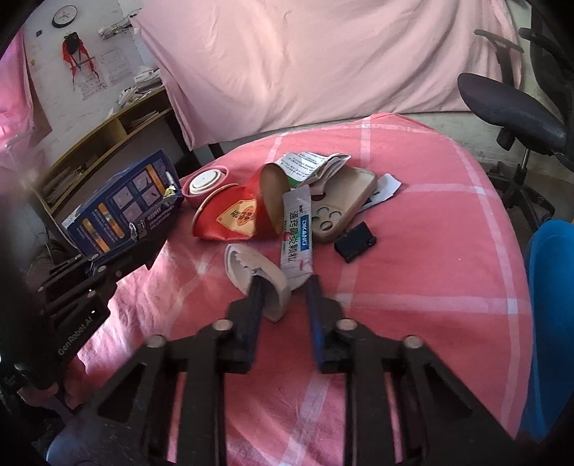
[request] the medicine box seen at (296, 233) vs the red paper cup seen at (233, 217), which is further away
[reply] The red paper cup.
[request] The white plastic shell seen at (269, 274) and the beige phone case seen at (341, 204): distance? Roughly is fine. Don't use digits.
[reply] Three inches.
[request] What is the depth value of the white plastic shell seen at (269, 274)? Roughly is fine. Don't use digits.
[reply] Four inches.
